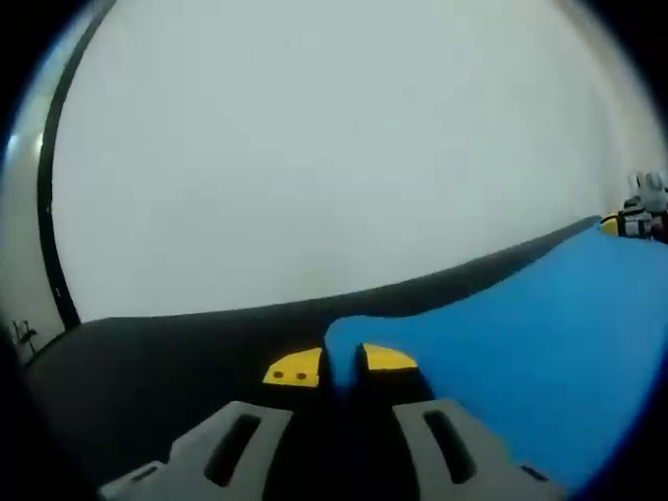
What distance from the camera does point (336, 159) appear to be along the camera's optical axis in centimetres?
20.7

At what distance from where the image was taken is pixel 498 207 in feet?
0.768

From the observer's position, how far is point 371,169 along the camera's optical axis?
8.34 inches

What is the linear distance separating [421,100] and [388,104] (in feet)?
0.139

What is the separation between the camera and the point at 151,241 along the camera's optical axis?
0.204 m

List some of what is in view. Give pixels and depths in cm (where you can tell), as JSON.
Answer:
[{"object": "thin dark strip", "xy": [48, 198]}, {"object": "big pale wall", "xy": [334, 146], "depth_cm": 20.3}]

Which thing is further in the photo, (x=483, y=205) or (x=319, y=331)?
(x=483, y=205)

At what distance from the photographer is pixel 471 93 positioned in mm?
195

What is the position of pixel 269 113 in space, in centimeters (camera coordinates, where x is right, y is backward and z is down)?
(-7.1, -18.9, -14.2)

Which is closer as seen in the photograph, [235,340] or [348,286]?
[235,340]

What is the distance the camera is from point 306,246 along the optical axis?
0.735 feet

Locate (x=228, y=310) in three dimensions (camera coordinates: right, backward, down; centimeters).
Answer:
(-12.9, -23.0, 7.0)

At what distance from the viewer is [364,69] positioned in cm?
18.3

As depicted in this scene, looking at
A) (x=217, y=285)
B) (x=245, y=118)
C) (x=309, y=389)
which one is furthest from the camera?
(x=217, y=285)

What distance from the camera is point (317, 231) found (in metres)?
0.222

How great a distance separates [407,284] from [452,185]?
125mm

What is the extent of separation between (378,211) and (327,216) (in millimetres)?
53

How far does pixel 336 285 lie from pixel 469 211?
7.14 inches
